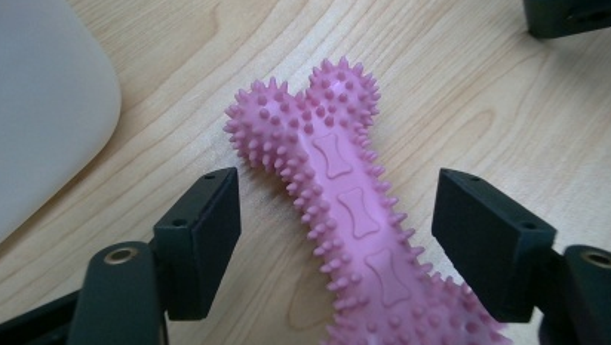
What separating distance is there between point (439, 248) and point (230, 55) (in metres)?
0.121

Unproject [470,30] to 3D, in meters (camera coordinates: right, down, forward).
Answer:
(0.082, -0.070, 0.157)

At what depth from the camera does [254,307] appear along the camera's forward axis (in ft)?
0.376

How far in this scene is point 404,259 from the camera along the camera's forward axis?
79 mm

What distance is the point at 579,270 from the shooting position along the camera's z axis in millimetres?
58

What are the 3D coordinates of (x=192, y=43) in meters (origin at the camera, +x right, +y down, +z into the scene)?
(-0.053, -0.061, 0.150)

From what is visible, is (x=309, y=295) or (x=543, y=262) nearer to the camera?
(x=543, y=262)

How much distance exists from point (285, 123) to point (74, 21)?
7.2cm

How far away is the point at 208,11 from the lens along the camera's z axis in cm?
15.6

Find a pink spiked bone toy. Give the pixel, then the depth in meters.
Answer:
(341, 209), 0.090 meters

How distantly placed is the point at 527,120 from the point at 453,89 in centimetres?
3.5

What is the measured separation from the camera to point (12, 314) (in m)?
0.111

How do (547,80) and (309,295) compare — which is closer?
(309,295)

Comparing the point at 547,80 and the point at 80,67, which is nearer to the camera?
the point at 80,67

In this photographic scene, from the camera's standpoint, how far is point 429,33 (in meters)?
0.155

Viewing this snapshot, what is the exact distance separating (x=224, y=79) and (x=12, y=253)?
0.105m

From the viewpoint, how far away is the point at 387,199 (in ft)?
0.283

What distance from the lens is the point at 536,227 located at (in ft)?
0.212
